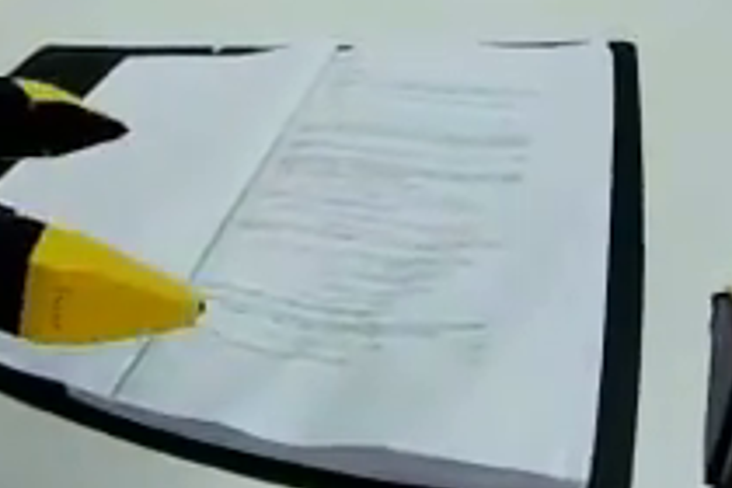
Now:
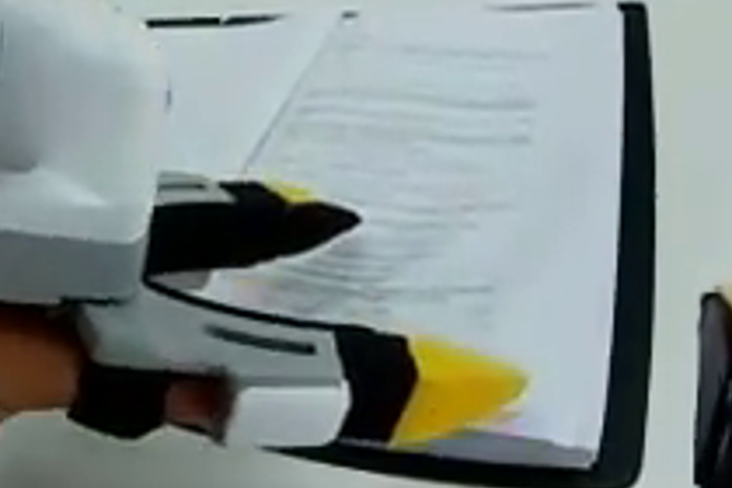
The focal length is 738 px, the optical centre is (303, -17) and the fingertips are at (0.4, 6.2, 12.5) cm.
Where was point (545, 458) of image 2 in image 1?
out of view
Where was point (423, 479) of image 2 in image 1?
out of view
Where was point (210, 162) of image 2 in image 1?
[205, 194]
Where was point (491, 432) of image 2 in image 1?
[482, 465]
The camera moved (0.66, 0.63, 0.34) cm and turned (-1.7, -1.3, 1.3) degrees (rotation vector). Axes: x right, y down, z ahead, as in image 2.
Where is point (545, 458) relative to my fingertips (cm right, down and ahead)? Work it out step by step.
Same point in image 1: out of view, so can't triangulate
Depth by eye: about 19.1 cm
Right of the camera: about 7.7 cm
Down from the camera: about 15.2 cm
Offset = (right, down, depth) - fingertips = (7.7, 15.2, 19.1) - (0.4, 6.2, 12.5) = (7.3, 9.0, 6.6) cm
Would closing now pinch that exact spot? no
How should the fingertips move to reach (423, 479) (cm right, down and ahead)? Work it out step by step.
Same point in image 1: out of view, so can't triangulate
Depth by eye: about 20.1 cm
Right of the camera: about 3.9 cm
Down from the camera: about 16.4 cm
Offset = (right, down, depth) - fingertips = (3.9, 16.4, 20.1) - (0.4, 6.2, 12.5) = (3.5, 10.2, 7.6) cm
Would closing now pinch that exact spot? no
